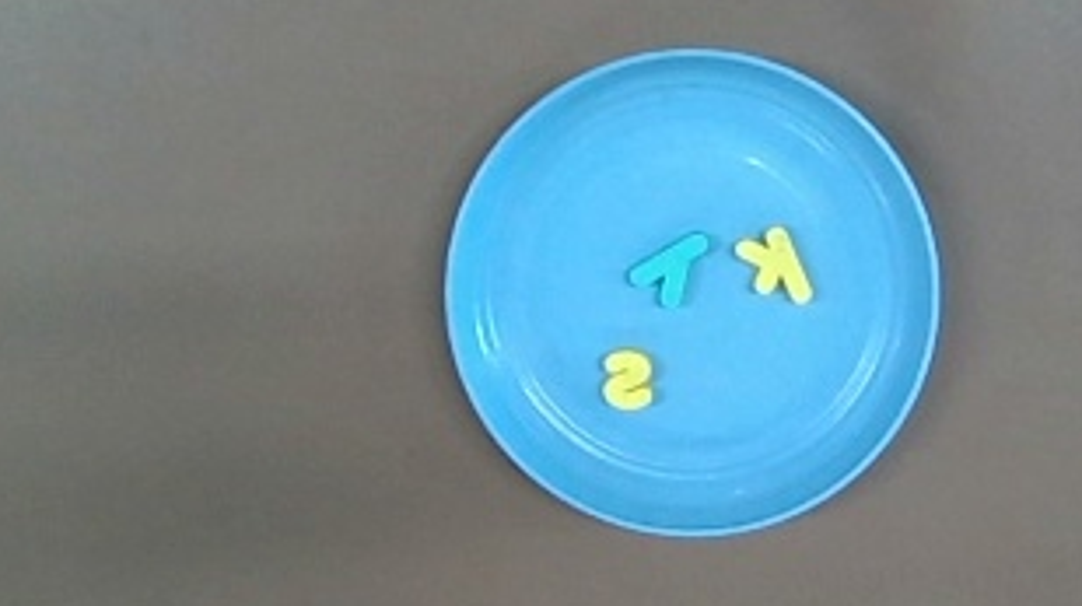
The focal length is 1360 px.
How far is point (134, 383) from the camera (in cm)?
57.5
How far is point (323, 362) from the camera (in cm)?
57.3
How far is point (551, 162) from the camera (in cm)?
55.0
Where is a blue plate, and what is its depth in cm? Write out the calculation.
Position in the image: (845, 390)
Opposite edges: (442, 294), (940, 294)
Span in pixels = 940 - 442 = 498 px
True span ≈ 19.9 cm
Depth = focal length × true span / span in pixels = 1360 × 19.9 / 498 = 54.3 cm
